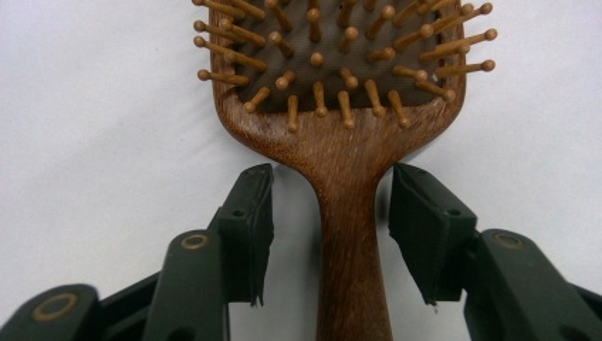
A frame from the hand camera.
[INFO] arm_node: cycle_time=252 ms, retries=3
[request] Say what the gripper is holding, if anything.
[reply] The gripper isn't holding anything.
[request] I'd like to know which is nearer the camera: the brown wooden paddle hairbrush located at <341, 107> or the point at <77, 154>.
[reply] The brown wooden paddle hairbrush located at <341, 107>.
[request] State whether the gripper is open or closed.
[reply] The gripper is open.
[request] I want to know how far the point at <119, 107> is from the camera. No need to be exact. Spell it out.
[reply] Twelve centimetres.
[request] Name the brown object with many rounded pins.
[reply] A wooden paddle hairbrush.
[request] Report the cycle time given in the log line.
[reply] 252 ms
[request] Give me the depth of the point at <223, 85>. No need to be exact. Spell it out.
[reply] Eight centimetres.
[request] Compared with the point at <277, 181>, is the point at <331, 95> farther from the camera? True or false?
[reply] False.
